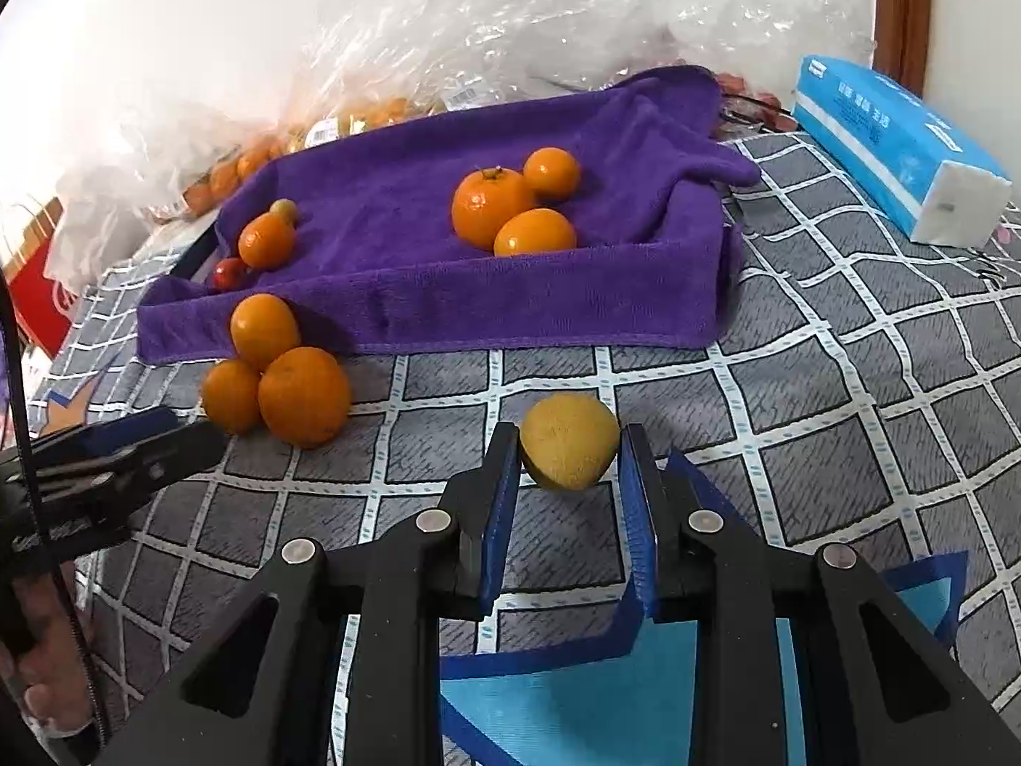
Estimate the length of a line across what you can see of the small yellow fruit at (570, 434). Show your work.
Physical size: about 2.6 cm
Endpoints: (570, 392), (570, 490)
Apparent size = 490 - 392 = 98 px
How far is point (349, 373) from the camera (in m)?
0.177
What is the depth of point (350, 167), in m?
0.318
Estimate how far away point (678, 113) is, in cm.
29.3
